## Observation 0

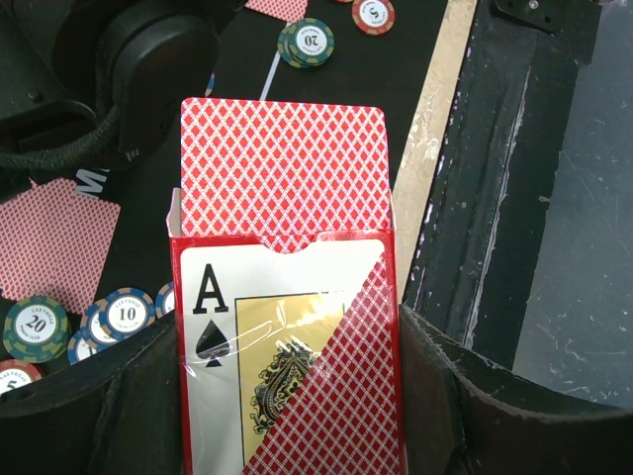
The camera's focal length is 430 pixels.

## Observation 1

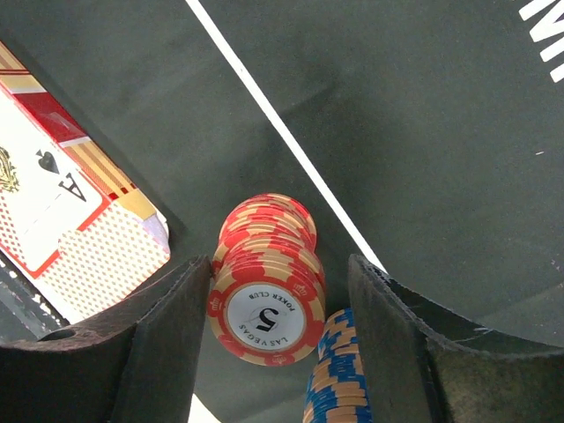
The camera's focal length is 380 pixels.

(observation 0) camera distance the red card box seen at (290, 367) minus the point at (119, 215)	-212 mm
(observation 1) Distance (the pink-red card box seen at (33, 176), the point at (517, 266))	213 mm
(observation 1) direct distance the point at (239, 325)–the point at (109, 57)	125 mm
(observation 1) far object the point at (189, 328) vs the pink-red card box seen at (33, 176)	The pink-red card box seen at (33, 176)
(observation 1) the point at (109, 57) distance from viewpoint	164 mm
